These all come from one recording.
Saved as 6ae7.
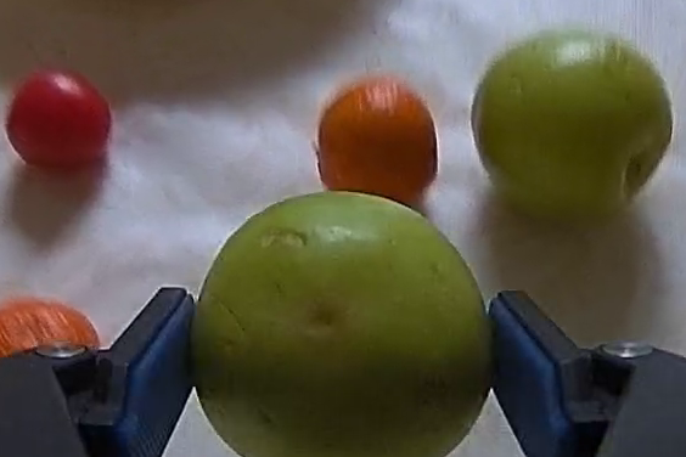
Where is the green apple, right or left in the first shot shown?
right
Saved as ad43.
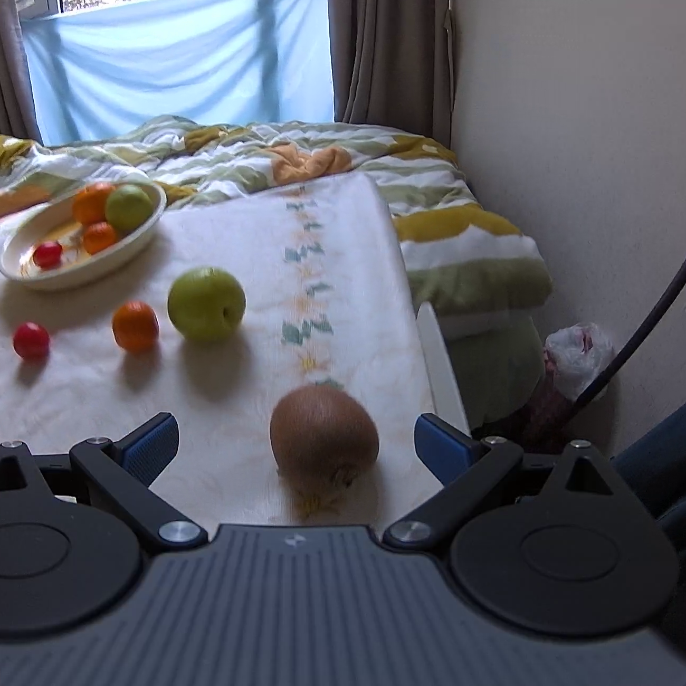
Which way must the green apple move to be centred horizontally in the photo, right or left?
right
